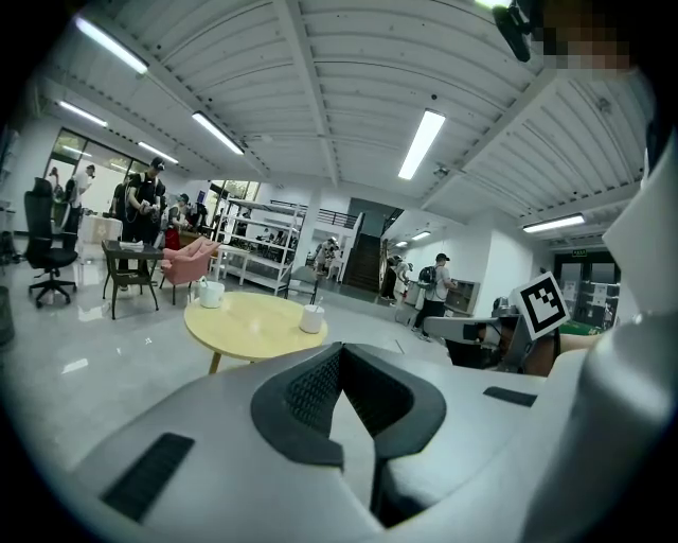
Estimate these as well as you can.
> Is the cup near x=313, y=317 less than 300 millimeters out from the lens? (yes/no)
no
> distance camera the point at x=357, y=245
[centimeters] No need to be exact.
roughly 477 centimeters
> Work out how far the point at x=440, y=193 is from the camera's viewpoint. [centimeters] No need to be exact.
roughly 260 centimeters
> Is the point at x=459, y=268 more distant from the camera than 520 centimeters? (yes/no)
no
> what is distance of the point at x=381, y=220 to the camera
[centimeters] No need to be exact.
roughly 493 centimeters
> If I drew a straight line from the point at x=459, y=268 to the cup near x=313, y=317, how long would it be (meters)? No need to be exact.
roughly 4.08 meters
